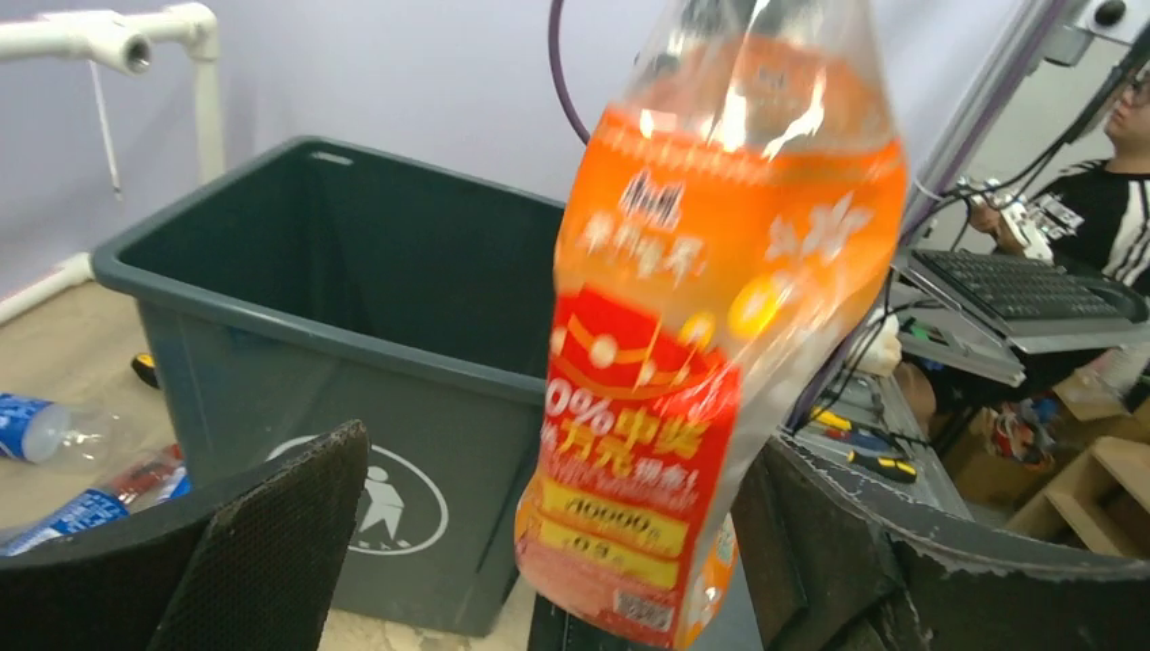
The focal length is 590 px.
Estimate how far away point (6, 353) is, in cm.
65.9
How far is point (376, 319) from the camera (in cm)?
62.6
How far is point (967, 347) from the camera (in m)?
1.243
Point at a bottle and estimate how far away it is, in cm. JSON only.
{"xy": [57, 434], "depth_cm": 55.8}
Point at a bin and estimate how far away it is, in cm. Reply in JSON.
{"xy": [336, 281], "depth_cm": 59.8}
